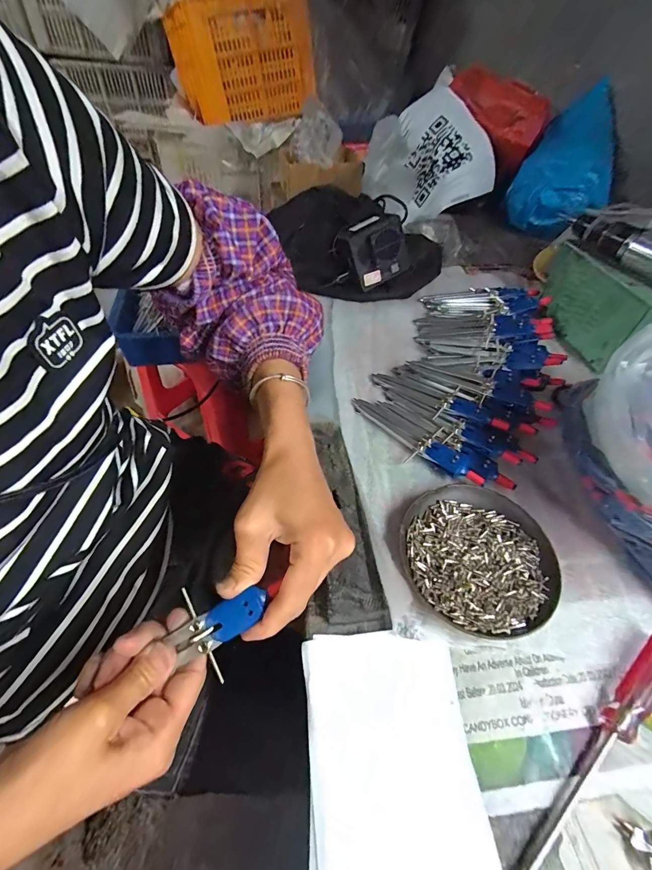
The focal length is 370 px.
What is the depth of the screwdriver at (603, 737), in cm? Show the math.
Edges: (651, 649), (513, 869)
Physical span across the line of sight ≈ 15.8 cm
Span in pixels = √((651 − 513)² + (869 − 649)²) = 260 px
Distance = focal length × physical span / span in pixels = 370 × 15.8 / 260 = 22.5 cm
